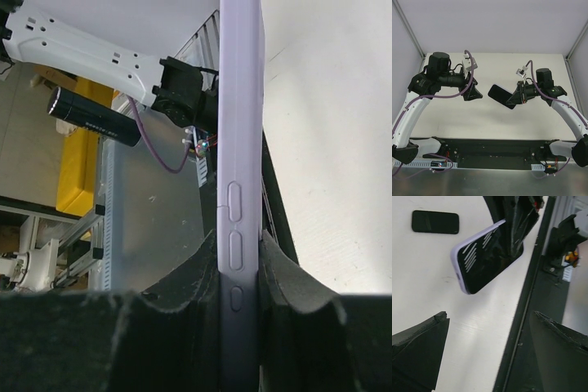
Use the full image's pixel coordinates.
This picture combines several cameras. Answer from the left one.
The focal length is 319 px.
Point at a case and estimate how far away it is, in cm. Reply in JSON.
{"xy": [241, 122], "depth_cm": 9.5}
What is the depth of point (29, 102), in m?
2.312
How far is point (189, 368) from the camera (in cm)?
5.7
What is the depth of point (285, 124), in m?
0.477
